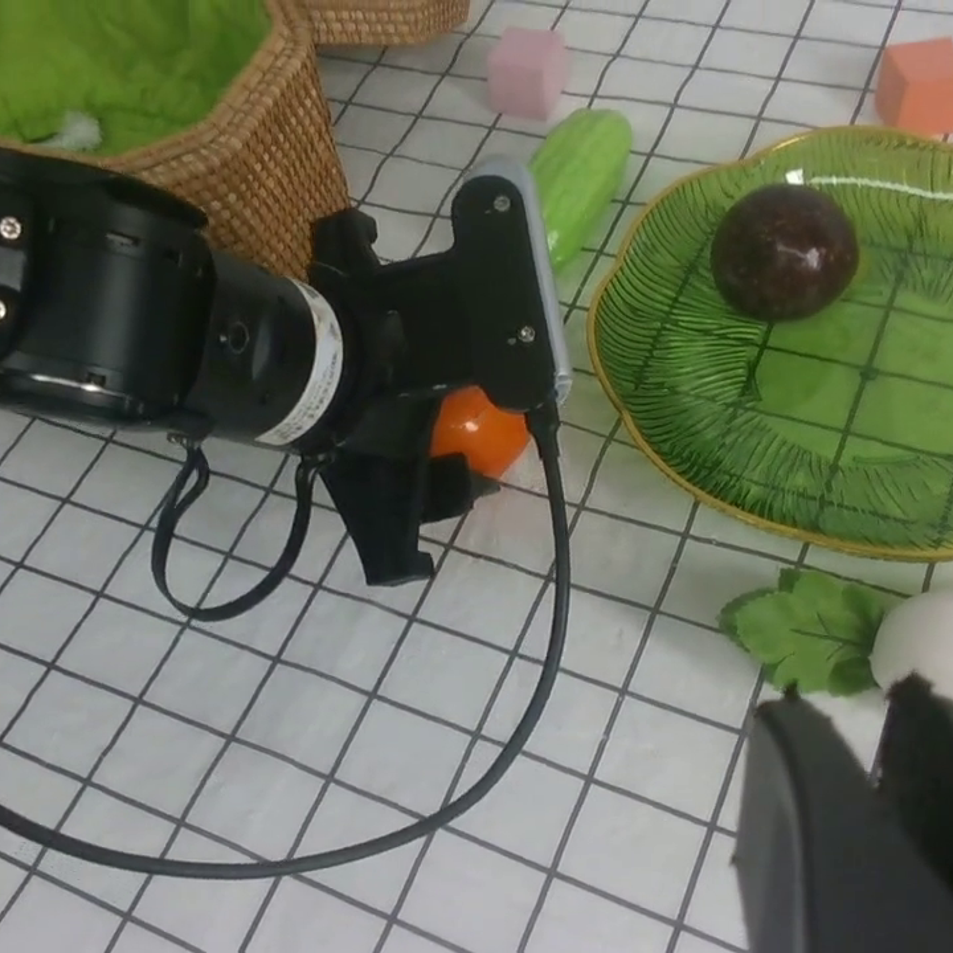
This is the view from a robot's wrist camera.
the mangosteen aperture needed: 0.064 m
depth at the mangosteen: 0.540 m
